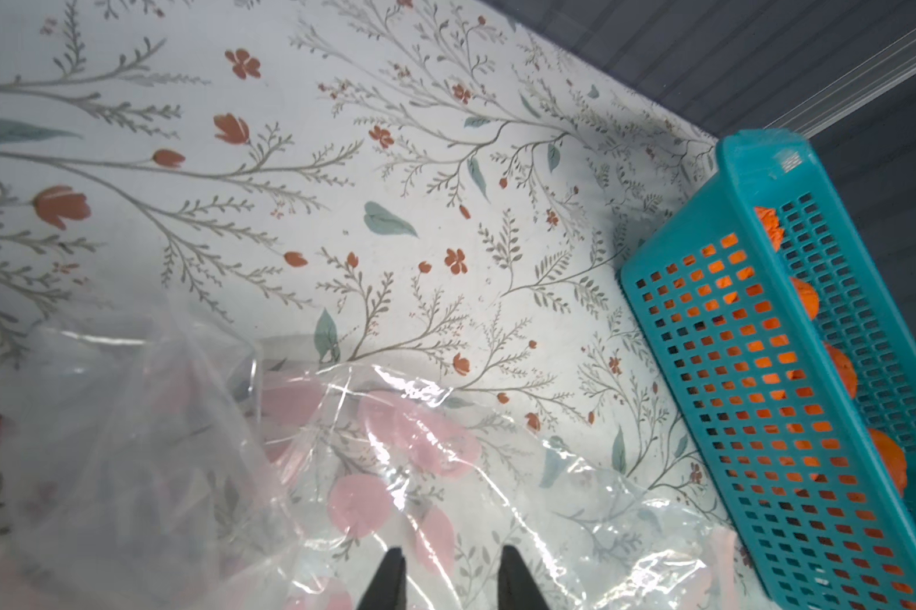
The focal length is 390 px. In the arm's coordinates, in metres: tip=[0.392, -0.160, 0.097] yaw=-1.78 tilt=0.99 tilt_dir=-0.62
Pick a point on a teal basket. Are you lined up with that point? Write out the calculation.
Teal basket: pixel (828, 527)
Where the gripper would land if lowered straight down: (345, 549)
Offset right in the picture: about 0.285 m
Offset up in the picture: about 0.006 m
Picture right, in the arm's axes = (cos(yaw), sin(yaw)) = (cos(-1.78), sin(-1.78)) = (-0.208, -0.978)
Picture up, in the arm's axes = (-sin(yaw), cos(yaw)) = (0.978, -0.208)
Move = offset right * picture right + offset up * picture up = 0.285 * (-0.208, -0.978) + 0.006 * (0.978, -0.208) = (-0.053, -0.280) m
New position = tip + move = (0.392, -0.160) + (-0.053, -0.280) = (0.339, -0.440) m
Distance to move = sqrt((-0.053)^2 + (-0.280)^2) = 0.285 m
Lined up (within 0.02 m)? 0.285 >= 0.02, so no
